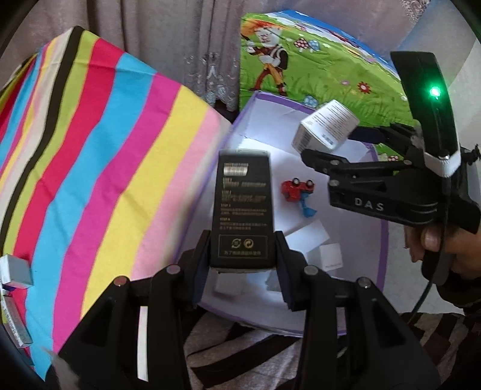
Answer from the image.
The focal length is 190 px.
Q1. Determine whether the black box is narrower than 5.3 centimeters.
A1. yes

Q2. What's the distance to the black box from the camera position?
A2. around 11 centimeters

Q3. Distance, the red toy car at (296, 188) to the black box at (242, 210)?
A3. around 19 centimeters

